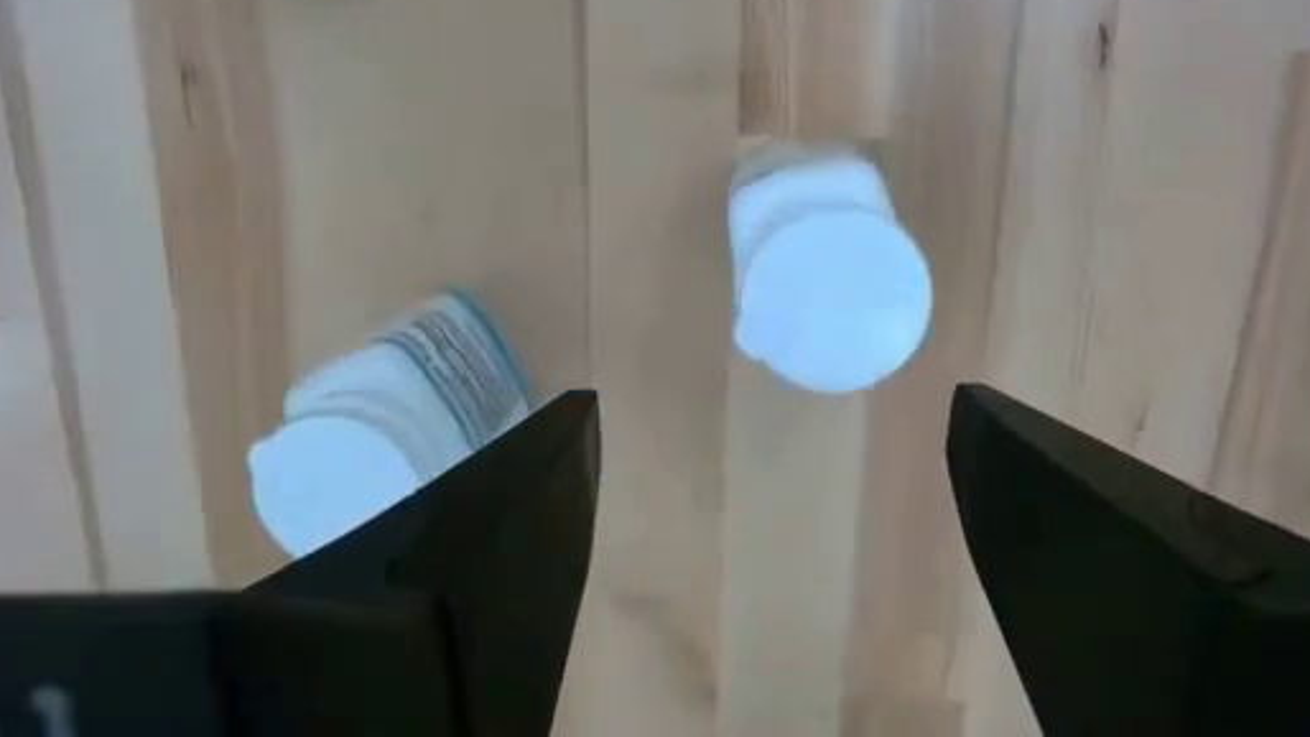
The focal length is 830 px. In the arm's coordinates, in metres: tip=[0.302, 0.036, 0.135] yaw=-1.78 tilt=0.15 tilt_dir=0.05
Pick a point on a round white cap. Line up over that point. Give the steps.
Round white cap: pixel (827, 289)
Spot straight below the gripper: (761, 313)
Error right in the image: about 0.013 m
Error up in the image: about 0.005 m
Image right, in the arm's axes = (cos(yaw), sin(yaw)) = (cos(-1.78), sin(-1.78)) = (-0.208, -0.978)
Image up, in the arm's axes = (-sin(yaw), cos(yaw)) = (0.978, -0.208)
Move = error right * image right + error up * image up = 0.013 * (-0.208, -0.978) + 0.005 * (0.978, -0.208) = (0.002, -0.014) m
New position = tip + move = (0.302, 0.036) + (0.002, -0.014) = (0.304, 0.022) m
Length of the move = sqrt(0.002^2 + (-0.014)^2) = 0.014 m
Already lined up (within 0.02 m)? 0.014 < 0.02, so yes
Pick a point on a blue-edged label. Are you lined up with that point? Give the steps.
Blue-edged label: pixel (465, 365)
Spot straight below the gripper: (761, 313)
Error right in the image: about -0.078 m
Error up in the image: about -0.028 m
Image right, in the arm's axes = (cos(yaw), sin(yaw)) = (cos(-1.78), sin(-1.78)) = (-0.208, -0.978)
Image up, in the arm's axes = (-sin(yaw), cos(yaw)) = (0.978, -0.208)
Move = error right * image right + error up * image up = -0.078 * (-0.208, -0.978) + (-0.028) * (0.978, -0.208) = (-0.011, 0.082) m
New position = tip + move = (0.302, 0.036) + (-0.011, 0.082) = (0.291, 0.118) m
Length of the move = sqrt((-0.011)^2 + 0.082^2) = 0.083 m
Lined up (within 0.02 m)? 0.083 >= 0.02, so no
